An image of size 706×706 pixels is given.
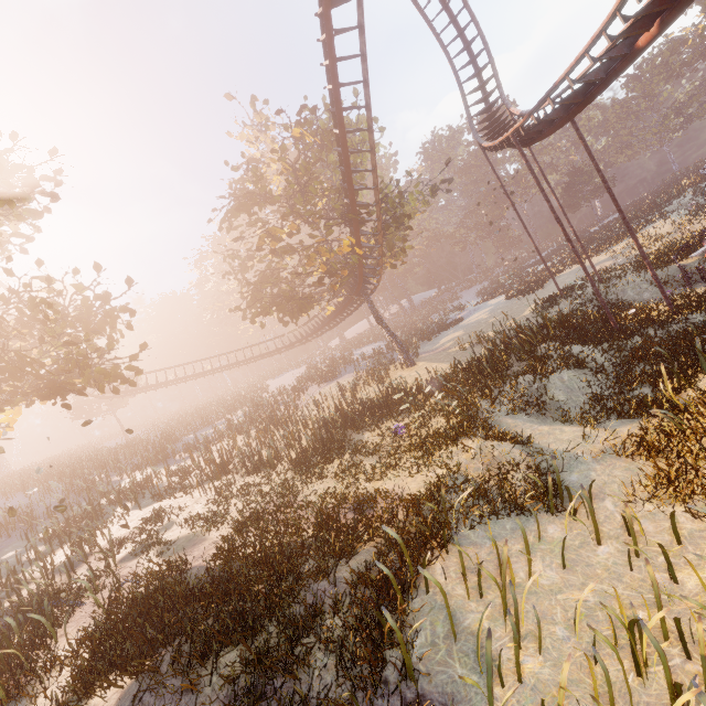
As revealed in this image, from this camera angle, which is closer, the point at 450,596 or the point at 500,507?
the point at 450,596

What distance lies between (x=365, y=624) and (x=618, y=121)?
260 feet

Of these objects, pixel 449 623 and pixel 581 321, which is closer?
pixel 449 623

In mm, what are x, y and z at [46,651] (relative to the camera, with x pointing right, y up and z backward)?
(-7459, -7271, -8602)

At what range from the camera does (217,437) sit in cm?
2392

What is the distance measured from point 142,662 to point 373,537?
5.11 m

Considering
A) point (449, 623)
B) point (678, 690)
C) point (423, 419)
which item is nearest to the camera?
point (678, 690)

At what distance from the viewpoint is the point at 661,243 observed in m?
23.9

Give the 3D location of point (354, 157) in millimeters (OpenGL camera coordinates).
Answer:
(112, 13252, -23891)

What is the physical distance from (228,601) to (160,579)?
343 cm

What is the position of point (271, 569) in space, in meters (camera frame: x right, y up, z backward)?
(-1.88, -5.04, -8.20)

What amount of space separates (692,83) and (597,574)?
77.8 meters

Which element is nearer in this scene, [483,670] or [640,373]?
[483,670]

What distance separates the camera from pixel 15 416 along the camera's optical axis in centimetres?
1502

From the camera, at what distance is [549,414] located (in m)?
11.9

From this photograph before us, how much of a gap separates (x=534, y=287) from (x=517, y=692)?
31.7 meters

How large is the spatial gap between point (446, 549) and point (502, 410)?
6.39 metres

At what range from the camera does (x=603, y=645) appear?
485 centimetres

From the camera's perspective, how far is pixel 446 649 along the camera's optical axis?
16.6ft

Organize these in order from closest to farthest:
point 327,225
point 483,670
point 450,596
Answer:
point 483,670 < point 450,596 < point 327,225

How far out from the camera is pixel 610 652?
15.6ft

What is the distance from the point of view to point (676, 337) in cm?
1293

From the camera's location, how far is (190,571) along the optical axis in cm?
984
